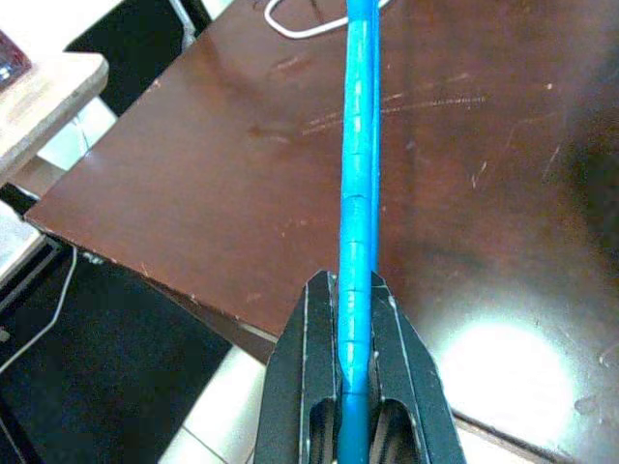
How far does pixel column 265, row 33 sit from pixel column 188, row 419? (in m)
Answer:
0.917 m
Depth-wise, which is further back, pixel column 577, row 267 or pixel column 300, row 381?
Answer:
Pixel column 577, row 267
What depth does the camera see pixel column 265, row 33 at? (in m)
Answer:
0.387 m
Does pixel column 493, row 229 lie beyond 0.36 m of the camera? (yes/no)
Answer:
No
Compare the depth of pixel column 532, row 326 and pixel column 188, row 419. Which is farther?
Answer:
Pixel column 188, row 419
